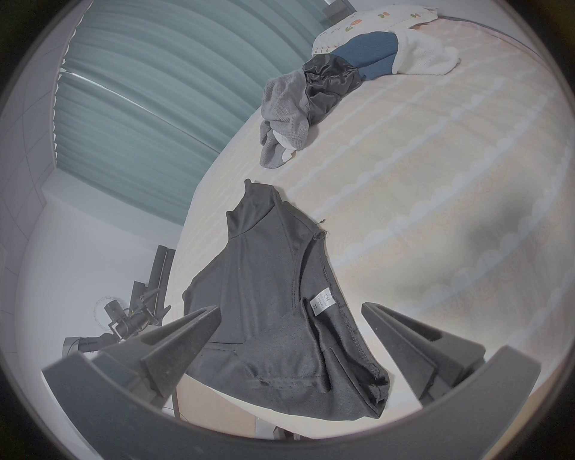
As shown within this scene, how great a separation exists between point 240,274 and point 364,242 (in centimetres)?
23.4

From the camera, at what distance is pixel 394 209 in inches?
5.78

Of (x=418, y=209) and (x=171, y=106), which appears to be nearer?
(x=418, y=209)

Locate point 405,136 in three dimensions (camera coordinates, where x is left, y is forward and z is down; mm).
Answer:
(-158, 156, -125)

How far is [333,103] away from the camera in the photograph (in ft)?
0.925

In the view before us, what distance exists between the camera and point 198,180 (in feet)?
5.868

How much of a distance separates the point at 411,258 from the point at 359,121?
0.241 meters

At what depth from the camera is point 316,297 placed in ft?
0.570

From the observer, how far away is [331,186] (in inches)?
8.64

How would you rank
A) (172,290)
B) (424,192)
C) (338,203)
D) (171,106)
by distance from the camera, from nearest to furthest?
(424,192) → (338,203) → (172,290) → (171,106)

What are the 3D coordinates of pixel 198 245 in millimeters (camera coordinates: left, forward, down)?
(376, 602, 62)

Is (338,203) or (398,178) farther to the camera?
(338,203)

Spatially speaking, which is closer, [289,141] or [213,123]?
[289,141]

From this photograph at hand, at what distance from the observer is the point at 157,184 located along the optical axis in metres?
1.720

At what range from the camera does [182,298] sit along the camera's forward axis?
1.718ft

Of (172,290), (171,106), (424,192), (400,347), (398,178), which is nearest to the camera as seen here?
(400,347)

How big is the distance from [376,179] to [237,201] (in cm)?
38.1

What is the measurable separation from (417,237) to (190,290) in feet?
2.038

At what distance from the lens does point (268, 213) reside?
0.975ft

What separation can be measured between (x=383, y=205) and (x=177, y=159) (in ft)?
6.897

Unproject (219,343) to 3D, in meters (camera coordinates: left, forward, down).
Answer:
(0.145, 0.269, 0.241)

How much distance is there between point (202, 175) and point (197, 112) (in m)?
0.769

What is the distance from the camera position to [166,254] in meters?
2.015
